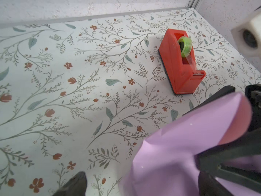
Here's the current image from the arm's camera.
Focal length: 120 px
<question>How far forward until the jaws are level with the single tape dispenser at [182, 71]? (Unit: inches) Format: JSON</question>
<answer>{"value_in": 8.5}</answer>
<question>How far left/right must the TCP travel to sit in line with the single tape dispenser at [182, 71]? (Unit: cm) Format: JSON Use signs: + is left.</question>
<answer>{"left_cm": -8.0}</answer>
